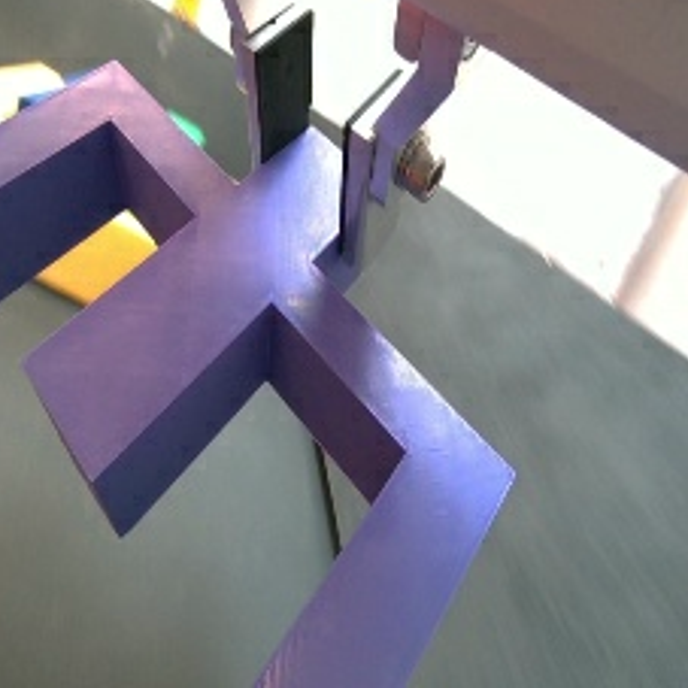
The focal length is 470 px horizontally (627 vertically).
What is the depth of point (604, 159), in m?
0.669
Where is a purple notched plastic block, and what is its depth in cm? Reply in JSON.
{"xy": [234, 298], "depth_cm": 12.1}
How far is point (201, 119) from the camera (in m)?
0.578
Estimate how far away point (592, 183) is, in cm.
67.8
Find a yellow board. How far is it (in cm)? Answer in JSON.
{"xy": [83, 274], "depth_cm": 31.1}
